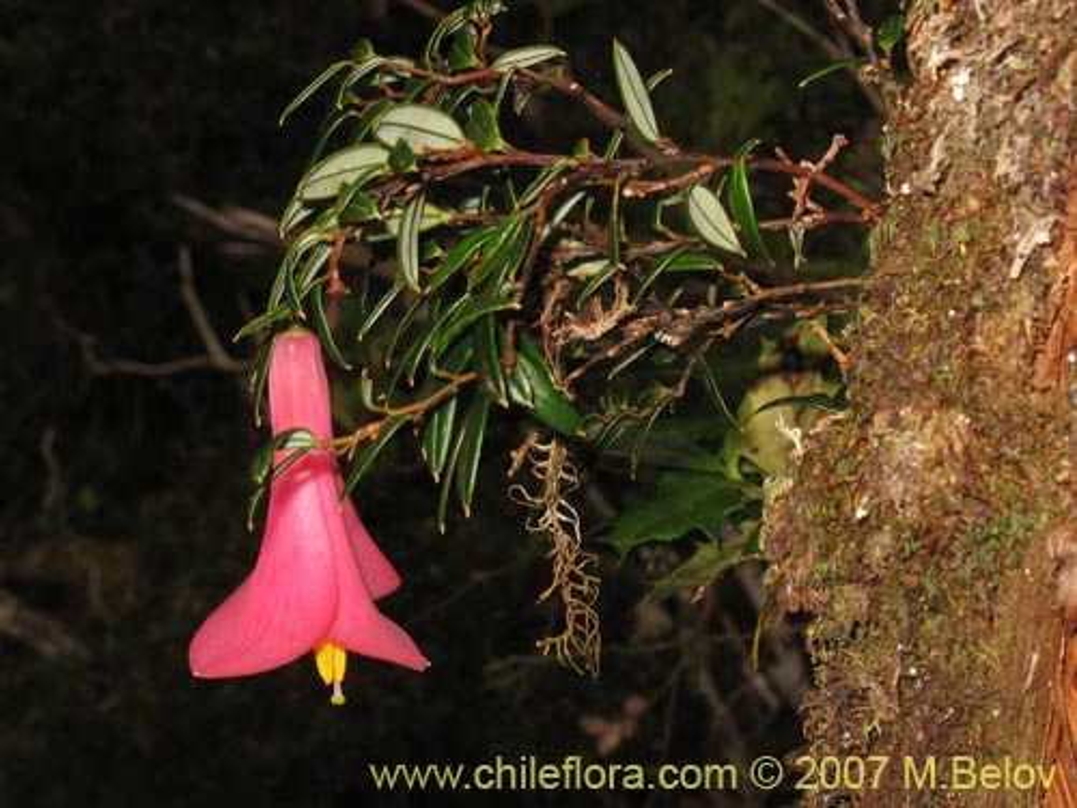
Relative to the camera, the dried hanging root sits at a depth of 0.497 metres.
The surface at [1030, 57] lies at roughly 0.418 metres from the camera.
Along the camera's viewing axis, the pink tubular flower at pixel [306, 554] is 0.468 metres out.
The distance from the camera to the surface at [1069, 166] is 0.417 metres.
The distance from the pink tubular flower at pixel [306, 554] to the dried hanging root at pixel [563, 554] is 0.052 metres.
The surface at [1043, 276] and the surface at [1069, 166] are 0.017 metres apart.
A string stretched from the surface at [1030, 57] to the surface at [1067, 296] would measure 0.036 metres.
